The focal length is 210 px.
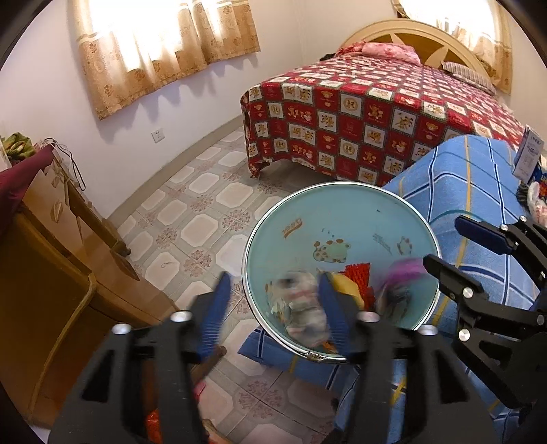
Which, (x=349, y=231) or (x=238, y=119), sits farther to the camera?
(x=238, y=119)

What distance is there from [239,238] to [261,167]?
18.08 inches

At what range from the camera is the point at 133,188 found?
128.4 cm

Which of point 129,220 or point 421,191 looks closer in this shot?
point 421,191

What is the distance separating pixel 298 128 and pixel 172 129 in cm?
106.1

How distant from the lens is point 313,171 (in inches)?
48.65

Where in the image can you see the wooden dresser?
[51, 260]

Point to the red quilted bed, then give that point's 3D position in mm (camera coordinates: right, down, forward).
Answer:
(376, 113), at (358, -387, 596)

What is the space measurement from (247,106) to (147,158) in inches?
34.90

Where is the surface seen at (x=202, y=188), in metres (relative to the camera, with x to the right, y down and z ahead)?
(-0.470, -0.241, 1.333)

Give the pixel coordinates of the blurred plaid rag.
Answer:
(304, 307)

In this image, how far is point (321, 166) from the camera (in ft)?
3.10

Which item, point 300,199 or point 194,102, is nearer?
point 300,199

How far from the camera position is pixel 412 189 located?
1.056 ft

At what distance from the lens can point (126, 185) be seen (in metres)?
1.23

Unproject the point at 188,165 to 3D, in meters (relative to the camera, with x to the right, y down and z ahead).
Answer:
(-0.695, -0.479, 1.571)

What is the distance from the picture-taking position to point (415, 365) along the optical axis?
4.8 cm

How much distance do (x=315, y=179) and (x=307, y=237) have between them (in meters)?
0.92

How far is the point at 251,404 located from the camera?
528 mm

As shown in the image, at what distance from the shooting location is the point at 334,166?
898 mm

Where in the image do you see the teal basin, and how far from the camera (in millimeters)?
(342, 219), 315 millimeters
